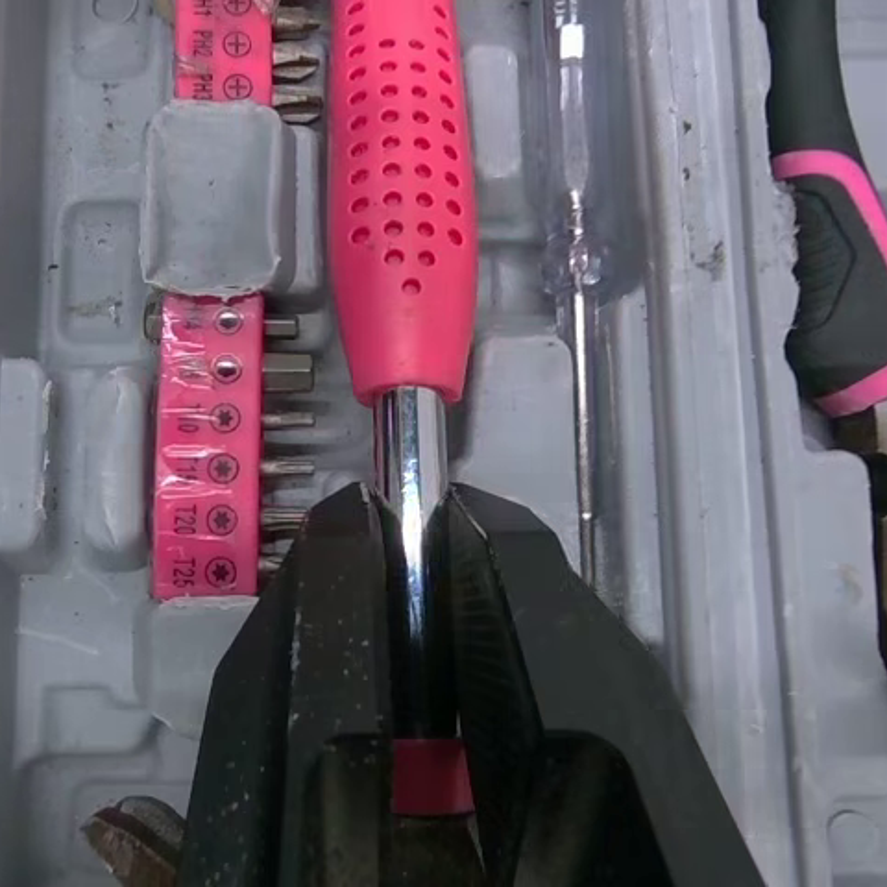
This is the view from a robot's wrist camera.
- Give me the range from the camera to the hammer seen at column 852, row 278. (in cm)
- Depth: 11.4 cm.
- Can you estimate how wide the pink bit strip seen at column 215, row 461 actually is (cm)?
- Around 1.6 cm, I'd say.
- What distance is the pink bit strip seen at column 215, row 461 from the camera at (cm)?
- It's roughly 10.9 cm from the lens.
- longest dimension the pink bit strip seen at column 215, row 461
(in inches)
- Around 1.8 in, longest side.
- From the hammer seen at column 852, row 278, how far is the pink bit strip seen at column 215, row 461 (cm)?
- 10.5 cm
